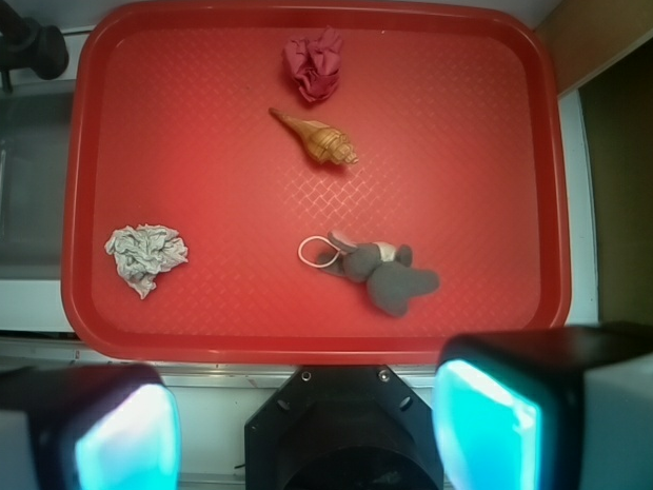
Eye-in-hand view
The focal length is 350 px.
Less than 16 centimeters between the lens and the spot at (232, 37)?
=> No
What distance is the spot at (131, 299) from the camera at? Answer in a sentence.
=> The spot at (131, 299) sits about 27 centimeters away.
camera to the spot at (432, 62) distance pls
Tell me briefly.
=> Close to 31 centimeters.
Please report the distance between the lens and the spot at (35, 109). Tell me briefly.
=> Around 28 centimeters.
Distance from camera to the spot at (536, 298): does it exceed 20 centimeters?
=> Yes
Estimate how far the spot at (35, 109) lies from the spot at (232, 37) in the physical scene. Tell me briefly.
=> roughly 19 centimeters
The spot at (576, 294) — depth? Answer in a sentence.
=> It's roughly 31 centimeters from the lens.
